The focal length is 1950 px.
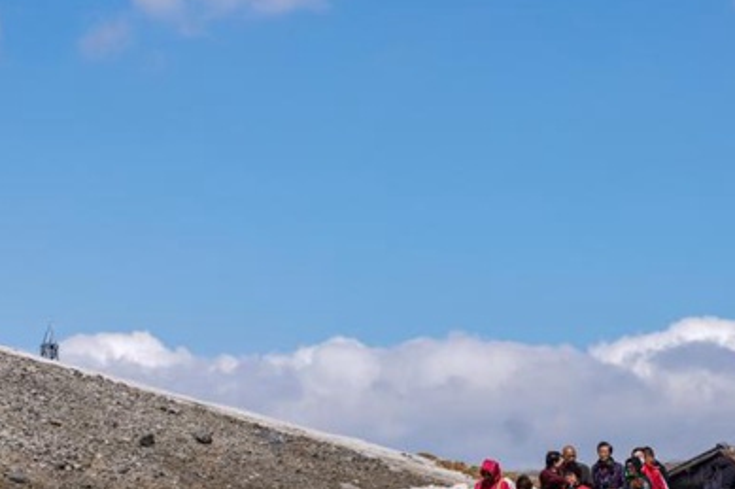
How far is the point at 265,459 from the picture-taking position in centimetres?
5891

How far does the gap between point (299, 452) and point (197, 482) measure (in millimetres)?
7638

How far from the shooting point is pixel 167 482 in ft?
176

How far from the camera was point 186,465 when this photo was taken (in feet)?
184

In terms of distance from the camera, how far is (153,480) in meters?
53.5

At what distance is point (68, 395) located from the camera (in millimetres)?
60880

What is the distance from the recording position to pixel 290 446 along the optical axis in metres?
61.9

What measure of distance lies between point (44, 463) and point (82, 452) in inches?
80.9

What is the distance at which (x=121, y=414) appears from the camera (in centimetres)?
6015

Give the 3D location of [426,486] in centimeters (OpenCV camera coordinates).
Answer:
(179, 742, 6005)

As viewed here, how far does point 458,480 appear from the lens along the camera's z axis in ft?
206

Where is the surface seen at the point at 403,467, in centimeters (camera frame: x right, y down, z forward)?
(115, 720, 6321)

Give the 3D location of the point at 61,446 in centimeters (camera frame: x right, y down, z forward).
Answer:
(-864, 571, 5477)

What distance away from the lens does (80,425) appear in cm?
5752
